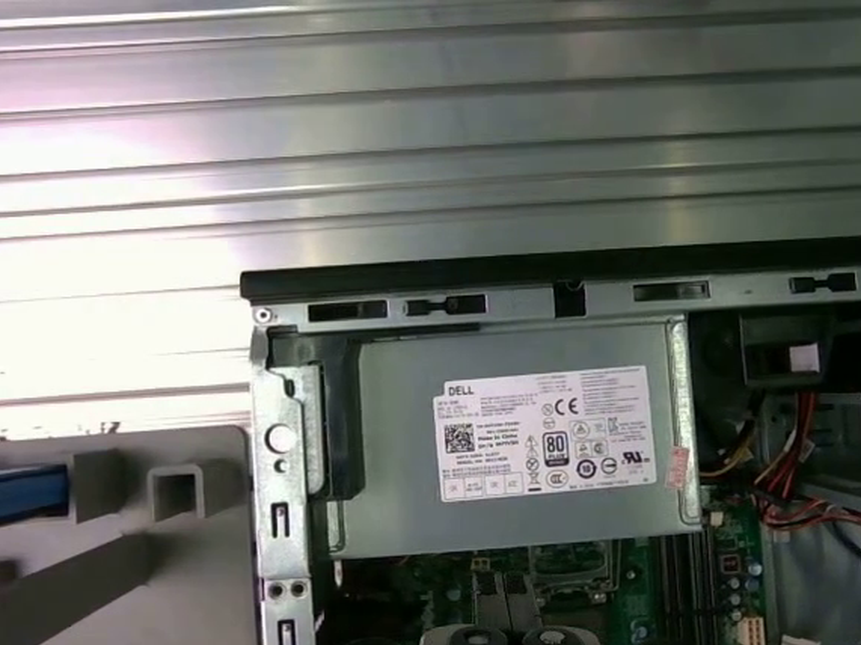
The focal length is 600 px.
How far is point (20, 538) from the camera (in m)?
0.352
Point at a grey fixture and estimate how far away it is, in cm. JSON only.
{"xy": [198, 603], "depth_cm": 35.7}
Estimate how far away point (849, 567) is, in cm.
36.8
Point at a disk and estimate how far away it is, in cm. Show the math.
Pixel: (18, 495)
Opposite edges: (24, 467), (30, 518)
Size in pixels = sqrt((30 - 24)**2 + (518 - 467)**2) = 51 px
Physical size ~ 2.6 cm
Distance from the camera = focal length * physical size / size in pixels = 600 * 2.6 / 51 = 30.6 cm
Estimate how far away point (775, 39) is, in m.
0.388
